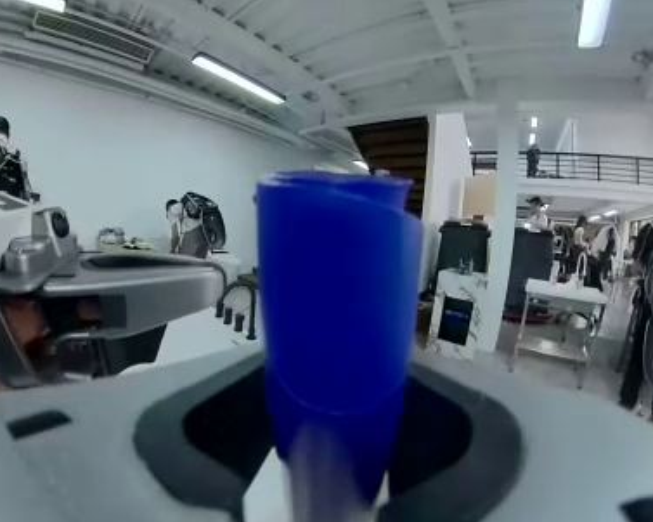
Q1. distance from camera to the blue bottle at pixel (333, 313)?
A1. 0.06 m

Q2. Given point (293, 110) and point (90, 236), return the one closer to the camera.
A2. Point (90, 236)

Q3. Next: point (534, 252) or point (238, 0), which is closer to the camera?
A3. Point (238, 0)

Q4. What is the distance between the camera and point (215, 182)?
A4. 3.73 m

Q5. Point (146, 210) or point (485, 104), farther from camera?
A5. Point (146, 210)

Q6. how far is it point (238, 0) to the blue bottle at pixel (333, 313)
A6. 2.65 m

